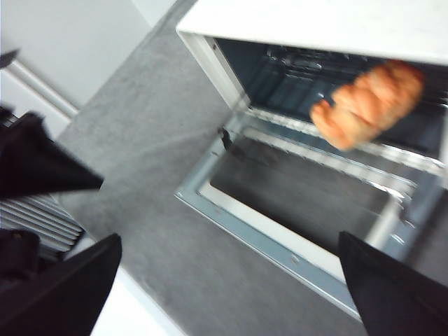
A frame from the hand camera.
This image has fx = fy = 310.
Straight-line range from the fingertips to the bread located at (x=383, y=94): 24.4 cm.
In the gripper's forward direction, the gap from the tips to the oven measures 30.8 cm.
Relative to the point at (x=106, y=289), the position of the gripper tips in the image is higher.
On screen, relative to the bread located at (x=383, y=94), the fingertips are lower.
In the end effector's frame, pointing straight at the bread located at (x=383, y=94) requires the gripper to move up.
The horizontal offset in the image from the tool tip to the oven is 5.7 cm to the right.
